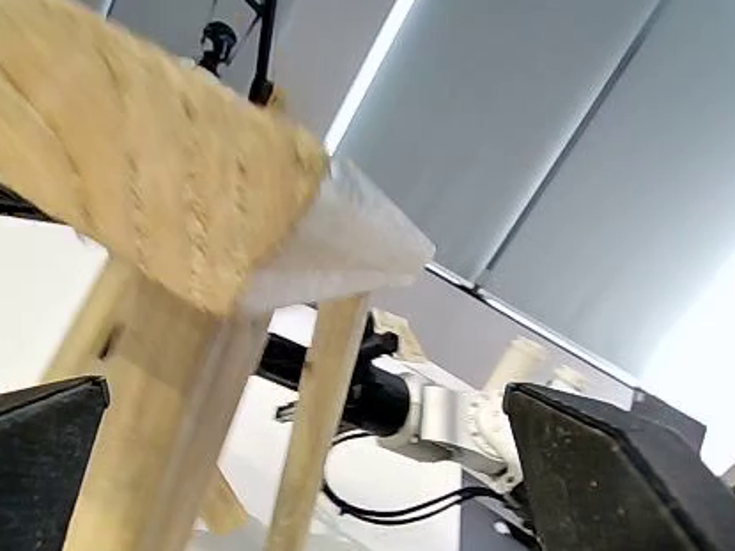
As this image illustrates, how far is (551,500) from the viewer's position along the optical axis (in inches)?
3.24

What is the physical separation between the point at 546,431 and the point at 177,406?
8.2 cm

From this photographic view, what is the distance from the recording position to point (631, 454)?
0.07 metres

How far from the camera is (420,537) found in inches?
19.81

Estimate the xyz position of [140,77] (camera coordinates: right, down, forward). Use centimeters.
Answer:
(-3.8, -3.2, 9.1)

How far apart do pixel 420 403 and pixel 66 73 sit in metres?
0.35

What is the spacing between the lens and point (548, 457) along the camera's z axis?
0.279 ft

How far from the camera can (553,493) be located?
3.25 inches

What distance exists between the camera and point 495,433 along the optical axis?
1.347ft

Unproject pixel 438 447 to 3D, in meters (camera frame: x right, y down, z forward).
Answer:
(0.055, 0.134, 0.411)

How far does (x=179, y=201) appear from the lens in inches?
3.63

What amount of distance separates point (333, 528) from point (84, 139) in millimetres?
416

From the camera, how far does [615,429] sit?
0.236 ft

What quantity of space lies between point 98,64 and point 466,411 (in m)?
0.37

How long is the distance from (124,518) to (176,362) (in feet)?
0.14

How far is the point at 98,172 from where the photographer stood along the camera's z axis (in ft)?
0.32

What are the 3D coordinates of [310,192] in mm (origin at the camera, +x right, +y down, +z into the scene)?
(-9, -13, 89)
